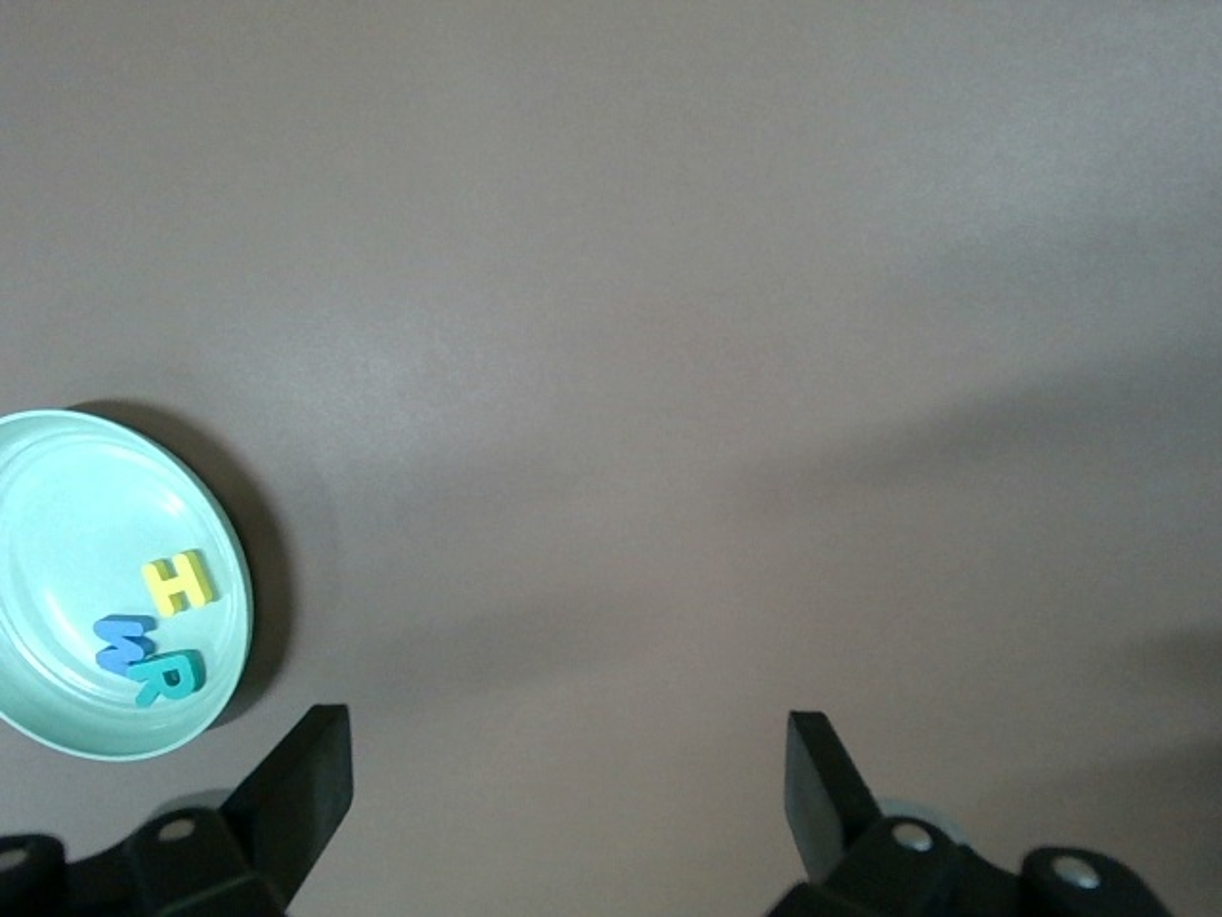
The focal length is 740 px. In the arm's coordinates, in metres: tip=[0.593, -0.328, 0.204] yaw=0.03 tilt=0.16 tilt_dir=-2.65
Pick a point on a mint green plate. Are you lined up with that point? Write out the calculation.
Mint green plate: at (100, 505)
Spot straight below the gripper: (657, 524)
Offset right in the image ≈ -0.312 m
Offset up in the image ≈ 0.008 m
Image right, in the arm's axes = (cos(yaw), sin(yaw)) = (cos(0.03), sin(0.03)) = (1.000, 0.030)
Image up, in the arm's axes = (-sin(yaw), cos(yaw)) = (-0.030, 1.000)
Move = offset right × image right + offset up × image up = -0.312 × (1.000, 0.030) + 0.008 × (-0.030, 1.000) = (-0.312, -0.001) m
Target = tip + move = (0.593, -0.328) + (-0.312, -0.001) = (0.281, -0.329) m
Length of the move = √((-0.312)² + (-0.001)²) = 0.312 m
Lined up (within 0.02 m)? 0.312 ≥ 0.02, so no
